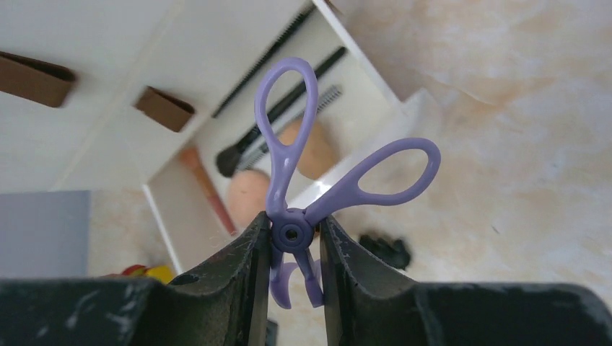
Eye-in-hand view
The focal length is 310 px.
Q: Suppose each object is pasted where the other one was. Is the purple eyelash curler at (294, 221) now to the right or left of the copper-handled brush at (190, 156)?
A: left
Q: Suppose the purple eyelash curler at (294, 221) and the copper-handled brush at (190, 156) were aligned directly in front of the lens, one behind the other. Which would be hidden, the purple eyelash curler at (294, 221) or the copper-handled brush at (190, 156)?
A: the copper-handled brush
Q: If you cut the photo vertically between the copper-handled brush at (190, 156) and the purple eyelash curler at (294, 221), would the purple eyelash curler at (294, 221) be on the right-hand piece?
A: yes
Q: A robot must reject the incorrect claim about distance to the camera. Which does it reject: the purple eyelash curler at (294, 221) is nearer or the copper-handled brush at (190, 156) is nearer?
A: the copper-handled brush is nearer
